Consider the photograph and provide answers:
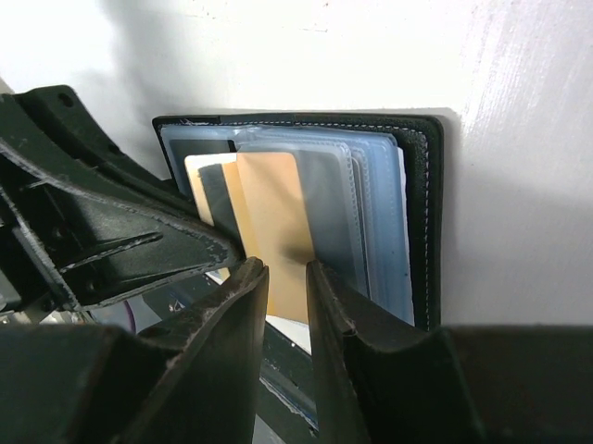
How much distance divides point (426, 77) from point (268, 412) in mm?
281

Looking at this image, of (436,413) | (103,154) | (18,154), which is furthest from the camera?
(103,154)

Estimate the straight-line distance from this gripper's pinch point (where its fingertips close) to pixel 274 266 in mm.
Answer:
15

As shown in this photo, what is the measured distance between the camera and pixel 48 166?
14.7 centimetres

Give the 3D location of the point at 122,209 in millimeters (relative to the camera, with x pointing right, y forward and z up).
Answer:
(-75, 158, 4)

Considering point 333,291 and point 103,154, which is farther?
point 103,154

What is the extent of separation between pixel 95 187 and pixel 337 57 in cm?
11.2

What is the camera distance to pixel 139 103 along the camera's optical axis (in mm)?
221

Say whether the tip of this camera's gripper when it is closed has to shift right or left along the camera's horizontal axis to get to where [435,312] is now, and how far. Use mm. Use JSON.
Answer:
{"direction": "right", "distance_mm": 50}

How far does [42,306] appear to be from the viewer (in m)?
0.164

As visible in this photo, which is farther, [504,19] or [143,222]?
[143,222]

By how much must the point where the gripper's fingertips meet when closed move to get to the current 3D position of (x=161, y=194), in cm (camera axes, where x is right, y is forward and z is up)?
(-5.9, 1.8, 3.0)

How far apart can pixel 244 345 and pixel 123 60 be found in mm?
199

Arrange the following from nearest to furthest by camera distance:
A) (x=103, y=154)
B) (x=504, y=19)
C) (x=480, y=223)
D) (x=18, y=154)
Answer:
(x=504, y=19), (x=480, y=223), (x=18, y=154), (x=103, y=154)

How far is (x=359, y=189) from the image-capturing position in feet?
0.377

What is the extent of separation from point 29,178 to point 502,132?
0.572 feet

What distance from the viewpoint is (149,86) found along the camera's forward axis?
0.669 ft

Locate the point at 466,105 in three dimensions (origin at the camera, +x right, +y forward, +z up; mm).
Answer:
(45, 94, 30)

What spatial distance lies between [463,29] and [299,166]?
0.064 m

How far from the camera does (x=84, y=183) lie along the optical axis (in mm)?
152

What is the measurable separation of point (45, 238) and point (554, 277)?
18.9cm

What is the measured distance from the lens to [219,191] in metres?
0.160

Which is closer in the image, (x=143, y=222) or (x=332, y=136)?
(x=332, y=136)

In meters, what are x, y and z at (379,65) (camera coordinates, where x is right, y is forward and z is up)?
(0.025, 0.106, 0.045)

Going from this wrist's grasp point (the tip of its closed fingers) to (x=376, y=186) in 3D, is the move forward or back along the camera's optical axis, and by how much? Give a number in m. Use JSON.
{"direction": "back", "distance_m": 0.039}

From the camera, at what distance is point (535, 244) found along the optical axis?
9.7 cm

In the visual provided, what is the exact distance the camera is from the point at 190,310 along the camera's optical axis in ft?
0.286
